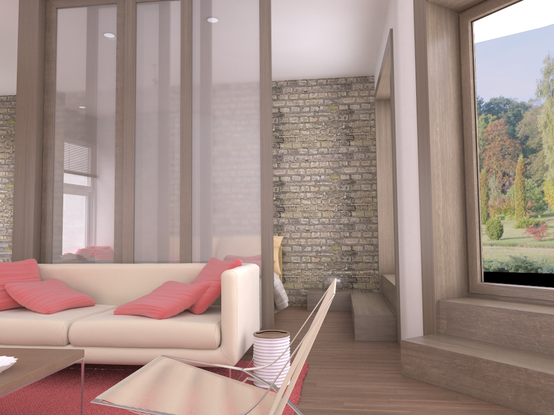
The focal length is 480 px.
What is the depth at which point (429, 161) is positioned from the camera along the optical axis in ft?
11.8

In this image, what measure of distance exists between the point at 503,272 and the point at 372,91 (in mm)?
3919

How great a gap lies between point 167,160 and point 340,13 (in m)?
2.36

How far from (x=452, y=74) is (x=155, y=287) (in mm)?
2903

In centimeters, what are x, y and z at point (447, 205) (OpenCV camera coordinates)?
(130, -2, 367)

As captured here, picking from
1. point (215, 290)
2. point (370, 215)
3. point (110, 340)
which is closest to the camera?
point (110, 340)

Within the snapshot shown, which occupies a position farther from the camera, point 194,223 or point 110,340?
point 194,223

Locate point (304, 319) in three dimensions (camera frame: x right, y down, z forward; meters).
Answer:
(0.33, 1.31, 5.60)

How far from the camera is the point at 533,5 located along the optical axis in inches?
133

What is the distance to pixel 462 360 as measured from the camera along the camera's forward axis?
289cm

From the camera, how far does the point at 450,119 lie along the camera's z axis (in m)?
3.76

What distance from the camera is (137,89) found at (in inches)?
169

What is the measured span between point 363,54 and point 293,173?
73.4 inches

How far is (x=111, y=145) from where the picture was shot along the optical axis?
4.33 meters

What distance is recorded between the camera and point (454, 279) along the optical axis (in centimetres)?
366

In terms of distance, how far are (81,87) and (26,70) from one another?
500 millimetres

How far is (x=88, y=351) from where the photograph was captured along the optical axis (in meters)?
3.04

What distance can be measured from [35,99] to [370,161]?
167 inches

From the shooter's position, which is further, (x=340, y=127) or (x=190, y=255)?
(x=340, y=127)

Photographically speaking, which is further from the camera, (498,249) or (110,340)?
(498,249)

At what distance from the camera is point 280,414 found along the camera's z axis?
1.63 metres

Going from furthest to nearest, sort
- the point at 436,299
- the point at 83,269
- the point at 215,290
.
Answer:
the point at 83,269
the point at 436,299
the point at 215,290

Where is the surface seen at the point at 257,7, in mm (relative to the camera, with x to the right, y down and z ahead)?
(-170, -1722, 4132)
